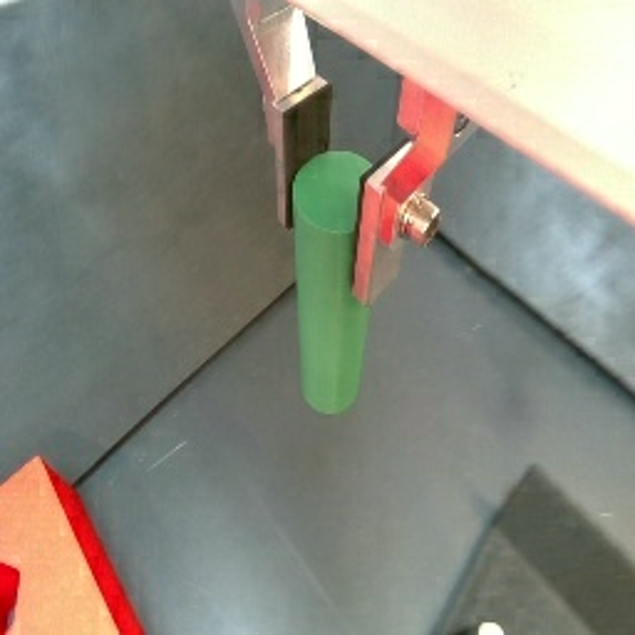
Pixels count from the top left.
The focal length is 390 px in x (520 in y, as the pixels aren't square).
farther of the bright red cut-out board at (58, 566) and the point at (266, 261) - the point at (266, 261)
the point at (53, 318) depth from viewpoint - 0.245 m
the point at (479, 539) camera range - 0.255 m
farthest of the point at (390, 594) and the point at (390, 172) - the point at (390, 594)
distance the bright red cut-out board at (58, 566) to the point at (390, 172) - 0.213 m
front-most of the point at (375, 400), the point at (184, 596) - the point at (184, 596)
